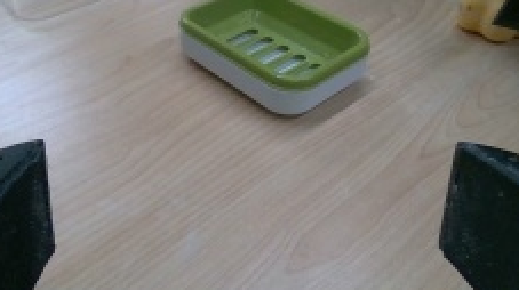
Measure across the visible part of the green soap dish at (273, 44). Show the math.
Physical span ≈ 13.9 cm
Edges: (185, 12), (348, 83)
Span in pixels = √((348 − 185)² + (83 − 12)²) = 178 px
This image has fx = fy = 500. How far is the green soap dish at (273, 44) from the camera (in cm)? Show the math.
Distance from the camera = focal length × physical span ÷ span in pixels = 500 × 13.9 ÷ 178 = 39.0 cm
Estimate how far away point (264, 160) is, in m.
0.321
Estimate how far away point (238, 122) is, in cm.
34.9
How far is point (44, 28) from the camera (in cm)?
45.3
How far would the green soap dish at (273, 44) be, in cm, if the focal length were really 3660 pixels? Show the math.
Distance from the camera = focal length × physical span ÷ span in pixels = 3660 × 13.9 ÷ 178 = 285.8 cm
